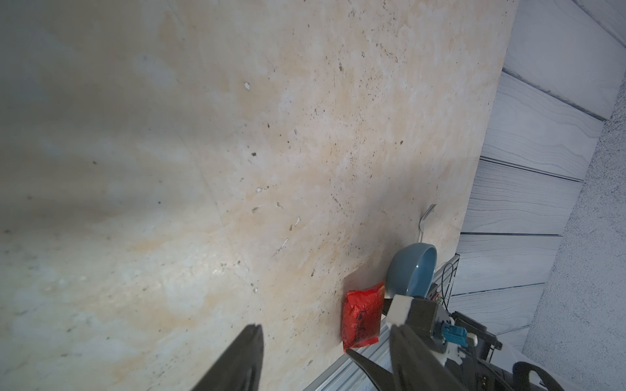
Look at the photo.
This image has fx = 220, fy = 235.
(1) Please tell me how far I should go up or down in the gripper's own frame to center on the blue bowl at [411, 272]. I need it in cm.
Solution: 13.6 centimetres down
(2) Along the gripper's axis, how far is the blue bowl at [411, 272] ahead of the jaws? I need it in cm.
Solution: 18.3 centimetres
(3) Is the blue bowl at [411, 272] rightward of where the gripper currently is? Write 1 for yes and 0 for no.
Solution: 1
